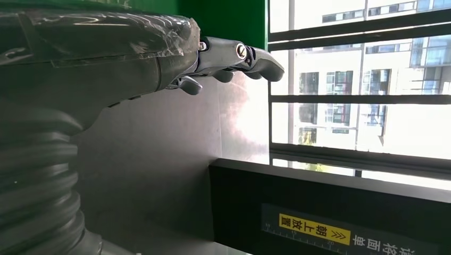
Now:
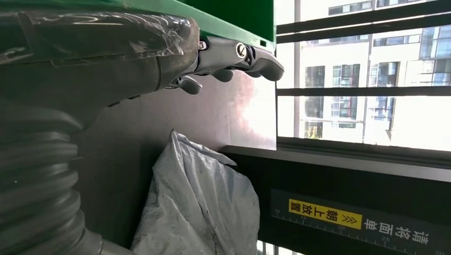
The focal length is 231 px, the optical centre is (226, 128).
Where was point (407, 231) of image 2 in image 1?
[393, 247]
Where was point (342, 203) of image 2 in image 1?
[331, 218]
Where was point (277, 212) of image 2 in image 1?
[268, 226]
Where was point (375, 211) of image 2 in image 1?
[364, 228]
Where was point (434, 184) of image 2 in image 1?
[420, 203]
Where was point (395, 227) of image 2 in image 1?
[383, 244]
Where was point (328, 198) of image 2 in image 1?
[318, 214]
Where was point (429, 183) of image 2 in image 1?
[415, 201]
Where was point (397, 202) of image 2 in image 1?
[384, 219]
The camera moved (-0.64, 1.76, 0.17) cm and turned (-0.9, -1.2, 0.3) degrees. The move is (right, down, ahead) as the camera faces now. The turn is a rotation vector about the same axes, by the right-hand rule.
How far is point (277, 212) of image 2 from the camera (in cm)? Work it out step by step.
In image 1: (268, 226)
Lens distortion: small
With the camera's turn undone = (268, 226) rotated by (0.9, 1.2, -0.3) degrees = (273, 222)
Parallax in y = 222 − 212 = 10 px
Pixels from centre = 222 − 128 = 94 px
Depth = (focal length × move down − pixels from centre × move ahead) / parallax = (231 × 1.76 − 94 × 0.17) / 10 = (406.56 − 15.98) / 10 = 390.58 / 10 = 39.1 cm
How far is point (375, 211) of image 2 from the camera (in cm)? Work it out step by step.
In image 1: (364, 228)
Lens distortion: small
With the camera's turn undone = (364, 228) rotated by (0.9, 1.2, -0.3) degrees = (370, 224)
Parallax in y = 224 − 211 = 13 px
Pixels from centre = 224 − 128 = 96 px
Depth = (focal length × move down − pixels from centre × move ahead) / parallax = (231 × 1.76 − 96 × 0.17) / 13 = (406.56 − 16.32) / 13 = 390.24 / 13 = 30.0 cm
